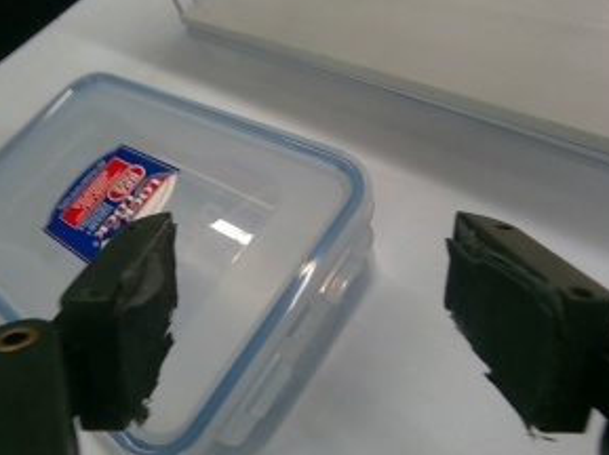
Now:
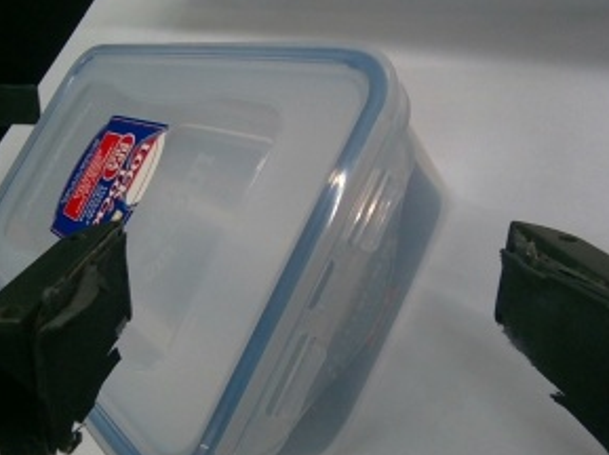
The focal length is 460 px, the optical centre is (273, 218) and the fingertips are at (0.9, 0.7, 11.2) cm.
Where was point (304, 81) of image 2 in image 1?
[302, 169]
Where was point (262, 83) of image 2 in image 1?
[268, 160]
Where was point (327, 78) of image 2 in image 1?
[321, 172]
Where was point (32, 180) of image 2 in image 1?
[21, 178]
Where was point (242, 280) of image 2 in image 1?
[237, 307]
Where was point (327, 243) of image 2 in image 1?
[308, 292]
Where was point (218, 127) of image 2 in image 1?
[226, 184]
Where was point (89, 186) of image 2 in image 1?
[92, 201]
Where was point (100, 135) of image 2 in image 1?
[106, 158]
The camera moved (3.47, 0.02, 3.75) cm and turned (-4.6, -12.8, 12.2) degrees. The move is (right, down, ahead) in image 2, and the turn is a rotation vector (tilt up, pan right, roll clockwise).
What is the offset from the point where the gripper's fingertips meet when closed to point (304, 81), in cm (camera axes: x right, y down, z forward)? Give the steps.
Match in image 1: (302, 169)
Lens distortion: small
Without the rotation = (302, 169) rotated by (4.6, 12.8, -12.2) degrees = (393, 112)
Disparity in x = 393 - 304 = 89 px
Pixels from centre = 393 - 273 = 120 px
Depth = (focal length * move right - pixels from centre * move ahead) / disparity = (460 * 3.47 - 120 * 3.75) / 89 = (1596.2 - 450) / 89 = 1146.2 / 89 = 12.9 cm
Right of the camera = (x - centre x) * depth / focal length = (304 - 273) * 12.9 / 460 = 0.9 cm
Down from the camera = (y - centre y) * depth / focal length = (81 - 218) * 12.9 / 460 = -3.8 cm
Offset = (right, down, depth) - fingertips = (0.9, -3.8, 12.9) - (0.9, 0.7, 11.2) = (0.0, -4.5, 1.7) cm
Between the fingers? no
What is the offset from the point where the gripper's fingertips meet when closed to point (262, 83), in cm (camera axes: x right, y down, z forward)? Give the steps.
Match in image 1: (268, 160)
Lens distortion: small
Without the rotation = (268, 160) rotated by (4.6, 12.8, -12.2) degrees = (355, 112)
Disparity in x = 355 - 262 = 93 px
Pixels from centre = 355 - 273 = 82 px
Depth = (focal length * move right - pixels from centre * move ahead) / disparity = (460 * 3.47 - 82 * 3.75) / 93 = (1596.2 - 307.5) / 93 = 1288.7 / 93 = 13.9 cm
Right of the camera = (x - centre x) * depth / focal length = (262 - 273) * 13.9 / 460 = -0.3 cm
Down from the camera = (y - centre y) * depth / focal length = (83 - 218) * 13.9 / 460 = -4.1 cm
Offset = (right, down, depth) - fingertips = (-0.3, -4.1, 13.9) - (0.9, 0.7, 11.2) = (-1.2, -4.8, 2.7) cm
Between the fingers? no
